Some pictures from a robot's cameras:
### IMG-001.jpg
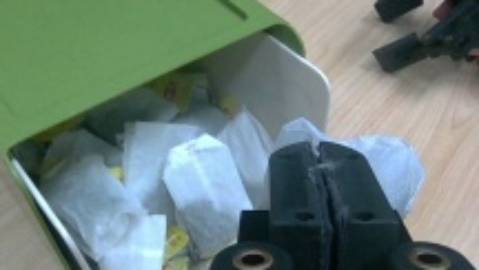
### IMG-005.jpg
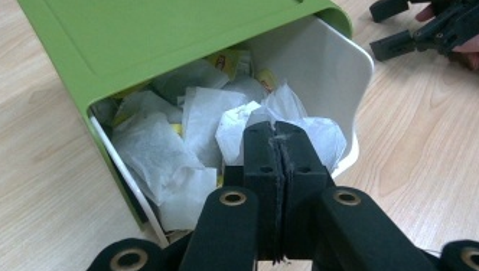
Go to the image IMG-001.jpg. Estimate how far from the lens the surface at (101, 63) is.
About 21.6 centimeters.
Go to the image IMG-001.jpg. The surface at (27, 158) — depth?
About 26.3 centimeters.
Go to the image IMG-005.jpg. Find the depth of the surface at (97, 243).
About 21.2 centimeters.
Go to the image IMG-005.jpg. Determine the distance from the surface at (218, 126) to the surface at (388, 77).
About 22.9 centimeters.
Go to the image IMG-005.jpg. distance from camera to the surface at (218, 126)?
About 19.4 centimeters.
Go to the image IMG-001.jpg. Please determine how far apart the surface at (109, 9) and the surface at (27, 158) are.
About 9.1 centimeters.
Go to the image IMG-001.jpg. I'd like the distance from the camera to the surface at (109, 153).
About 26.6 centimeters.
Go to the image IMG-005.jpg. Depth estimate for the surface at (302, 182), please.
About 8.1 centimeters.
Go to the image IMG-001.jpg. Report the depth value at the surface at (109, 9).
About 24.5 centimeters.
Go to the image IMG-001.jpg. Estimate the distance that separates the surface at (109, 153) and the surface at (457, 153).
About 25.2 centimeters.
